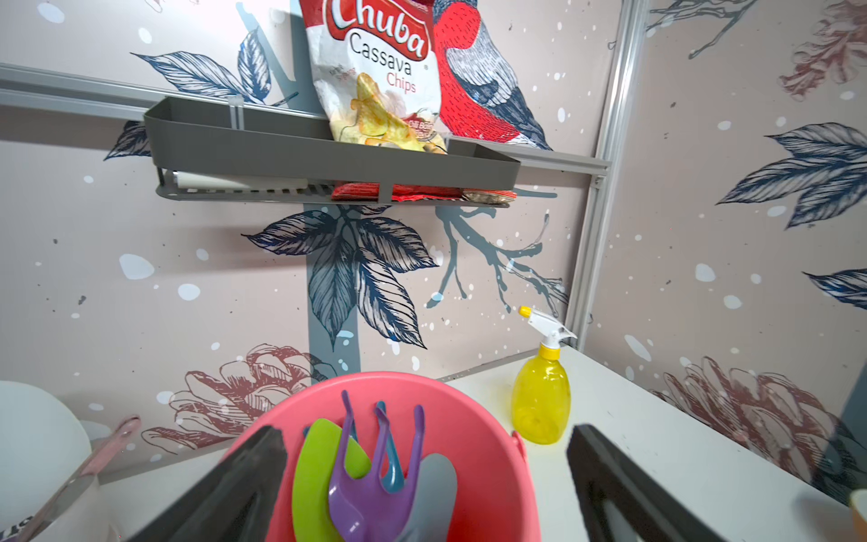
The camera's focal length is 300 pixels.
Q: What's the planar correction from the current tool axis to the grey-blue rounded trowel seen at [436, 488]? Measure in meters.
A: 0.008 meters to the right and 0.208 meters down.
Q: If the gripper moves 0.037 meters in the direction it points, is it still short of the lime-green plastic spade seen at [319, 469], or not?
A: Yep.
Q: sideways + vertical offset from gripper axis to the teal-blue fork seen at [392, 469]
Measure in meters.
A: 0.030 meters to the left and 0.169 meters down.
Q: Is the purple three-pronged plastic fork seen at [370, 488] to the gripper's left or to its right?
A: Left.
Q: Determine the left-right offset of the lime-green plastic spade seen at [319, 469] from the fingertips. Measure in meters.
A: 0.088 meters to the left.
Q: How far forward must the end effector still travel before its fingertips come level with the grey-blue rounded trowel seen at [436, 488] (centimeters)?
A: Approximately 10.0 centimeters.
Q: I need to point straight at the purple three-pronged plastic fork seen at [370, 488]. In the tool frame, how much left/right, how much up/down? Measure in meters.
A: 0.044 meters to the left and 0.164 meters down.
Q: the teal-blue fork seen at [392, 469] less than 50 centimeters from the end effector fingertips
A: Yep.
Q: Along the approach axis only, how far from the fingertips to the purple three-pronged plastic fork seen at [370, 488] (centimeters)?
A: Approximately 7.5 centimeters.
